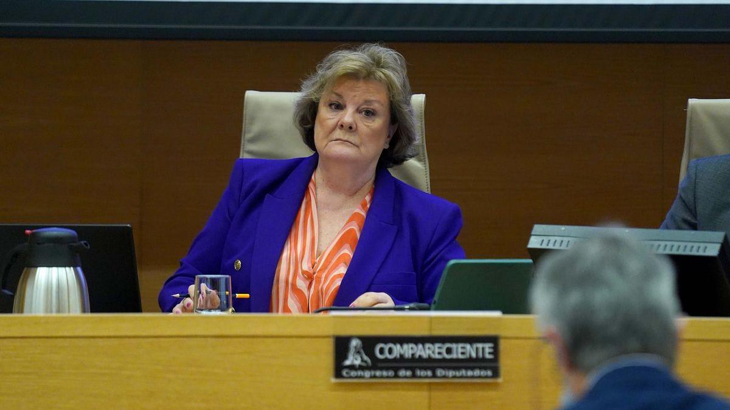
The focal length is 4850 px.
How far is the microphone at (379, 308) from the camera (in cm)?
983.1
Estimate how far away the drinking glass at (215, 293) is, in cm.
999.3
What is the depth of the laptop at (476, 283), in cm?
972.6
